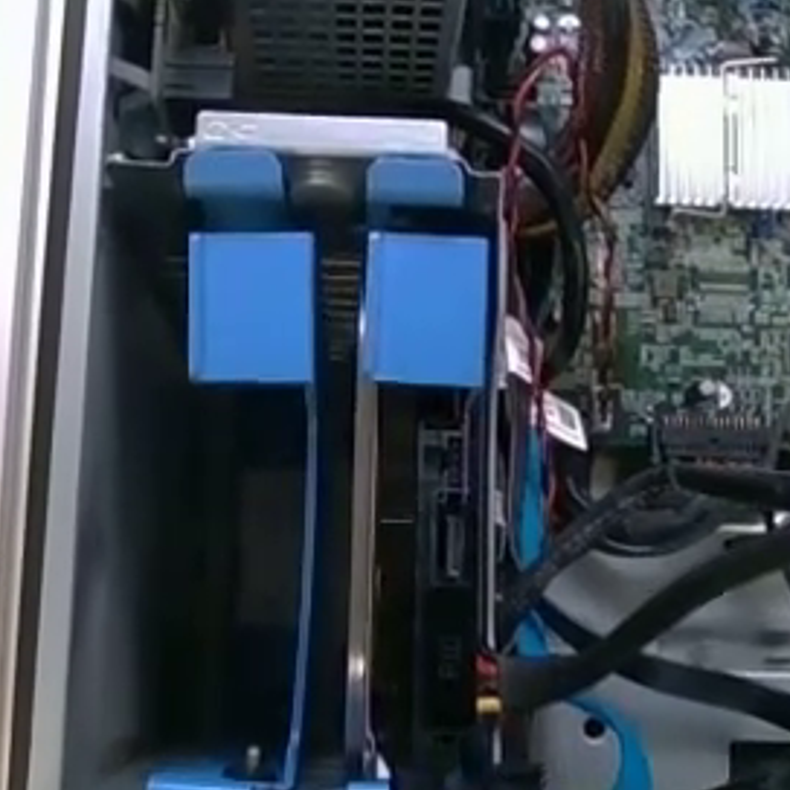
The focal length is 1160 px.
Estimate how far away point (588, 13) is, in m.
0.281
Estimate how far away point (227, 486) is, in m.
0.332
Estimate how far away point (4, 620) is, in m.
0.340
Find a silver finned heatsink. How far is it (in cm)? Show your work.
Pixel: (733, 120)
Opposite edges: (731, 68), (731, 207)
Size in the image = 207 − 68 = 139 px
Actual size ≈ 4.3 cm
Depth = focal length × actual size ÷ size in the image = 1160 × 4.3 ÷ 139 = 35.9 cm
